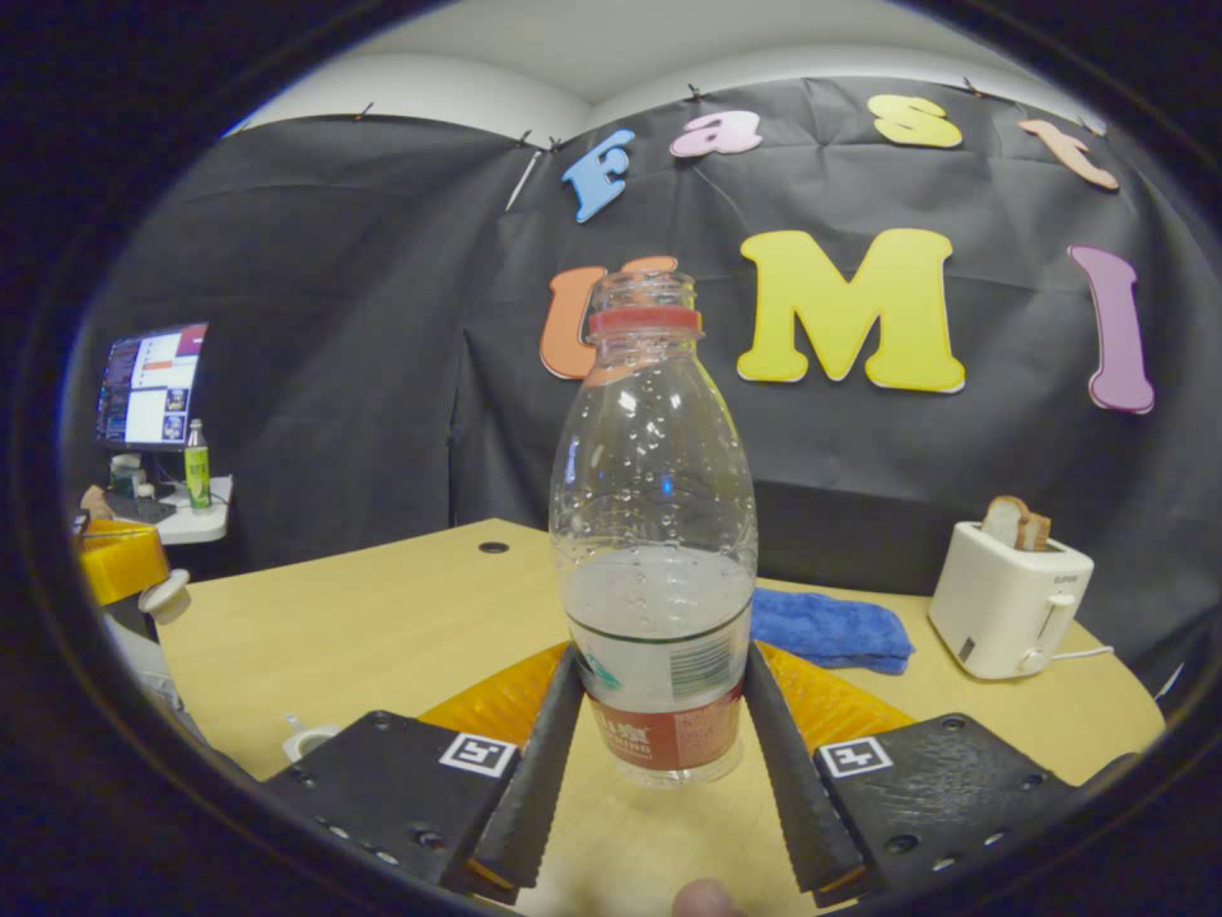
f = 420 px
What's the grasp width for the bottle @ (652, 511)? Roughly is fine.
Approx. 6 centimetres.

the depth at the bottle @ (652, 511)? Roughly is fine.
Approx. 10 centimetres.

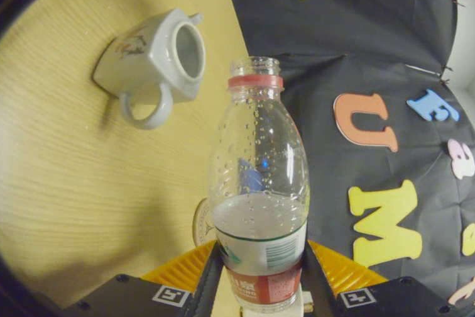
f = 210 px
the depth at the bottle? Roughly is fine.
Approx. 10 centimetres.

